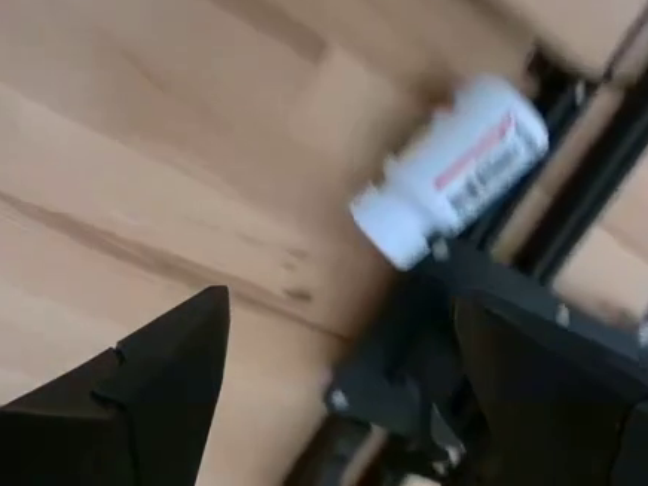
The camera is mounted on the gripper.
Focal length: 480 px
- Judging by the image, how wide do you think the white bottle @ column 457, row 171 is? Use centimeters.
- about 4.7 cm
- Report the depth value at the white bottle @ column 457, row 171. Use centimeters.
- about 22.1 cm
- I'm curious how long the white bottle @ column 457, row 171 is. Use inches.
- about 3.7 in
